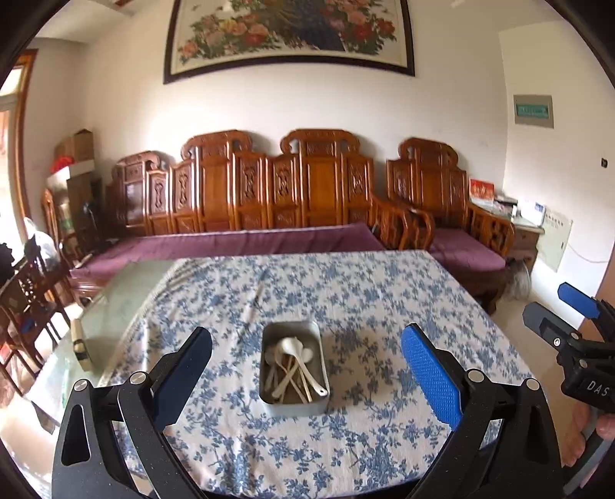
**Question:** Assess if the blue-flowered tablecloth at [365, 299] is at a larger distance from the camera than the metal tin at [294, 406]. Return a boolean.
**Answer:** True

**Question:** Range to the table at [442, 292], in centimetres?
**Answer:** The camera is 68.7 centimetres from the table at [442, 292].

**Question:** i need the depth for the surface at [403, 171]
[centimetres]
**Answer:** I'd say 146.9 centimetres.

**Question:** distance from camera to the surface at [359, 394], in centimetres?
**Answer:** 40.1 centimetres.

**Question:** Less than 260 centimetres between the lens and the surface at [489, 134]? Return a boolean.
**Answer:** True

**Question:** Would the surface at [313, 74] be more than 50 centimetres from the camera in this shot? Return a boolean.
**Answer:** True

